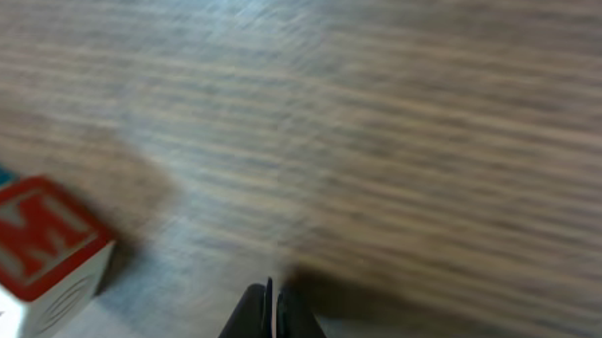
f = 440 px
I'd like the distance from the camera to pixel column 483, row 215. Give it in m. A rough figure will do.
0.08 m
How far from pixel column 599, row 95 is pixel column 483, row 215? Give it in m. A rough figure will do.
0.03 m
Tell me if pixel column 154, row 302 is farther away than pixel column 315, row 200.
yep
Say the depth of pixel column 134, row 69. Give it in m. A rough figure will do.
0.09 m
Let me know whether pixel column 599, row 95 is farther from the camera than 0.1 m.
nope
